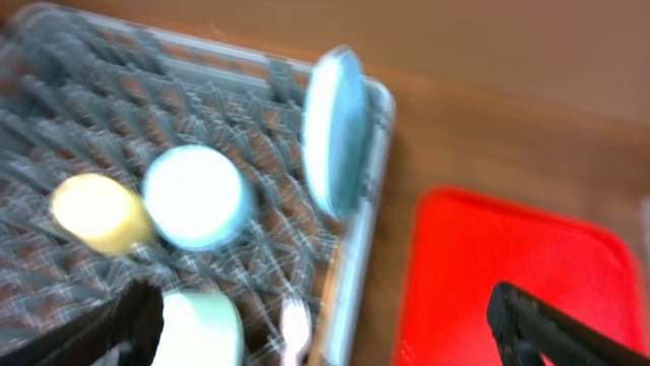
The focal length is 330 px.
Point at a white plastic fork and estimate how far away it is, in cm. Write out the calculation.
Pixel: (297, 318)
Edges: (281, 331), (311, 331)
Size in pixels = 311 - 281 = 30 px
Physical size ≈ 3.0 cm
Depth = focal length × physical size / size in pixels = 330 × 3.0 / 30 = 33.0 cm
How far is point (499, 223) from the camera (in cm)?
46.5
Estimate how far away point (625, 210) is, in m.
0.487
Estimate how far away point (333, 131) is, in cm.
32.1
